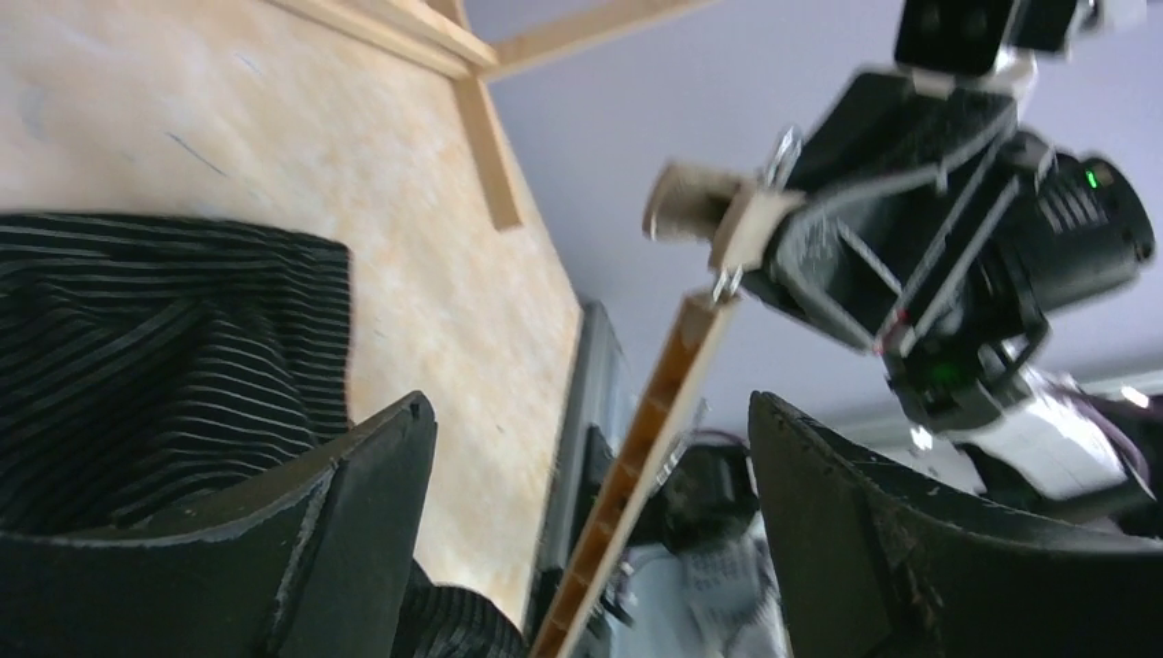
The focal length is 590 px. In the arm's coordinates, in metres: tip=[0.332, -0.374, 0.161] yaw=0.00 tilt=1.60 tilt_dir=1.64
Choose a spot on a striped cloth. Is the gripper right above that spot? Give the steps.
Striped cloth: at (176, 318)
Where the gripper would land: (181, 518)
Offset right in the picture ≈ -0.048 m
Offset up in the picture ≈ 0.039 m
Picture right, in the arm's axes = (cos(yaw), sin(yaw)) = (cos(0.00), sin(0.00)) = (1.000, 0.000)
Picture up, in the arm's axes = (-sin(yaw), cos(yaw)) = (0.000, 1.000)
Move = offset right × picture right + offset up × picture up = -0.048 × (1.000, 0.000) + 0.039 × (0.000, 1.000) = (-0.048, 0.039) m
Goal = tip + move = (0.332, -0.374) + (-0.048, 0.039) = (0.284, -0.335) m
Distance to move = √((-0.048)² + 0.039²) = 0.062 m
Lined up (within 0.02 m)? 0.062 ≥ 0.02, so no
